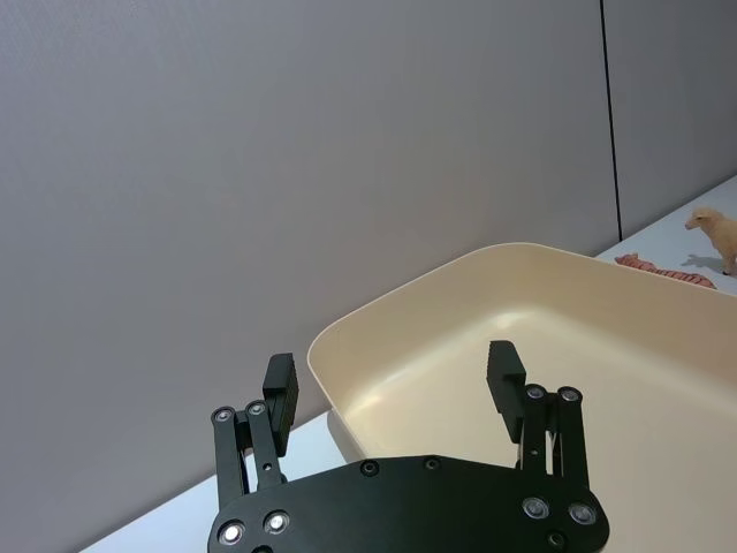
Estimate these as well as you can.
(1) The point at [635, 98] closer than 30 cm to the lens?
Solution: No
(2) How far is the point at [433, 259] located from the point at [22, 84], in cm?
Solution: The distance is about 33.0 cm.
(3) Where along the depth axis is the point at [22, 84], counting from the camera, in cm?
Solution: 26.4 cm, roughly.
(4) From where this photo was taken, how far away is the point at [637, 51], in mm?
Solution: Maybe 482 mm.
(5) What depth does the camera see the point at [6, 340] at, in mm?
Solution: I'd say 291 mm.
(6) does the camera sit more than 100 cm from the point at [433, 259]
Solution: No
